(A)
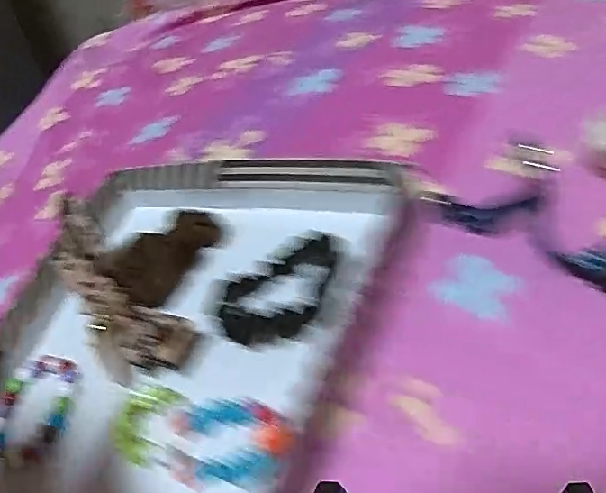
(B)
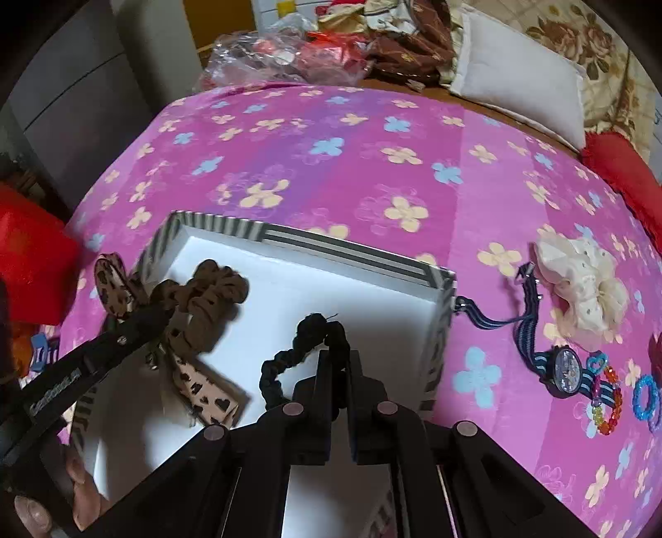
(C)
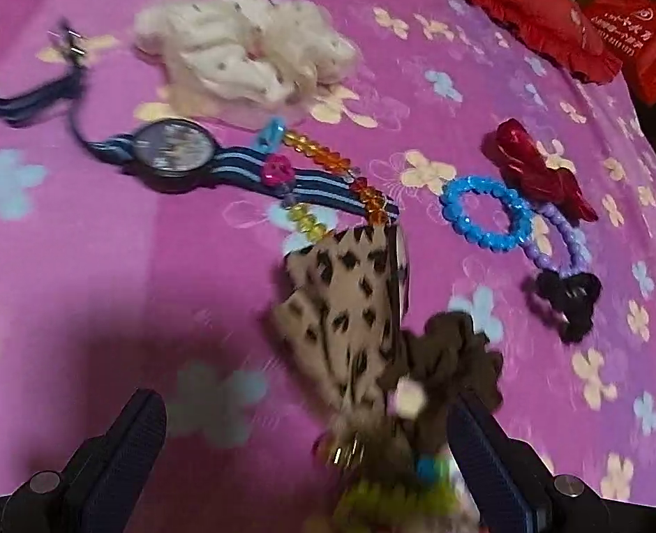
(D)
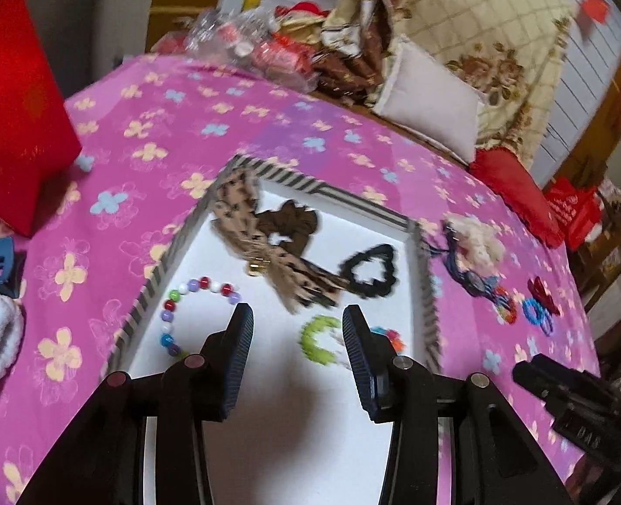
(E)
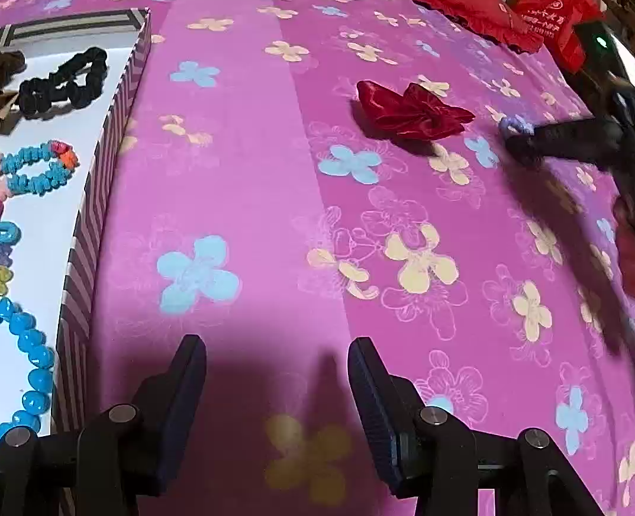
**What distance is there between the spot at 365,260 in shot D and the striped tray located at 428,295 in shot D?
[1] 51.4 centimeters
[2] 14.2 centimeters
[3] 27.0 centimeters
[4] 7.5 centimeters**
[4] 7.5 centimeters

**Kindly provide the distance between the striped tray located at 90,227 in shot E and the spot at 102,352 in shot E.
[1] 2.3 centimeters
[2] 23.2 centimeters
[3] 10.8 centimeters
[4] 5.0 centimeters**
[4] 5.0 centimeters

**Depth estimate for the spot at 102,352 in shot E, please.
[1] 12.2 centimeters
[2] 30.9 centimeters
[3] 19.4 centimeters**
[1] 12.2 centimeters

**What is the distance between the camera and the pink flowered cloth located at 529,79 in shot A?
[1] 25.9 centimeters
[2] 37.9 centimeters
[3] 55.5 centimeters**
[2] 37.9 centimeters

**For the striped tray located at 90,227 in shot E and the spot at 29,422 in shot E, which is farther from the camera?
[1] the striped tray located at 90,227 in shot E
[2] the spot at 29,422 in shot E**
[1] the striped tray located at 90,227 in shot E

